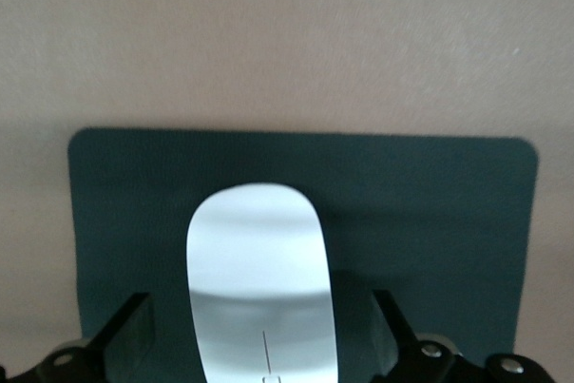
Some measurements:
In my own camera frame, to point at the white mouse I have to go up.
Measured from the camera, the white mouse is 6 inches away.
